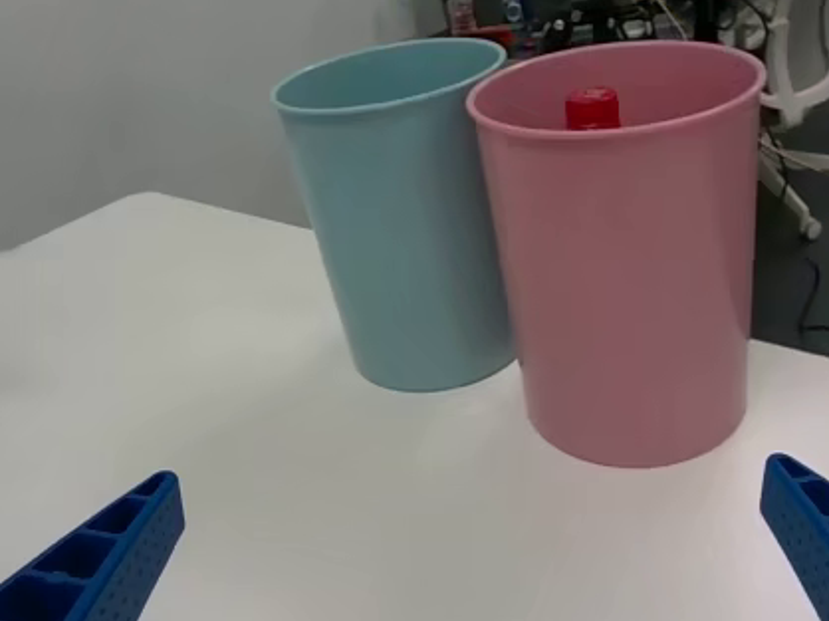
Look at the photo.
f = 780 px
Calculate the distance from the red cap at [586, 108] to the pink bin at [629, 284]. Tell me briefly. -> Between the red cap at [586, 108] and the pink bin at [629, 284], the distance is 10.8 centimeters.
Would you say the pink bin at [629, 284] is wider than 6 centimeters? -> Yes.
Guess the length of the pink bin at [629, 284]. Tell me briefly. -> The true length of the pink bin at [629, 284], not its pixel size, is 26.8 centimeters.
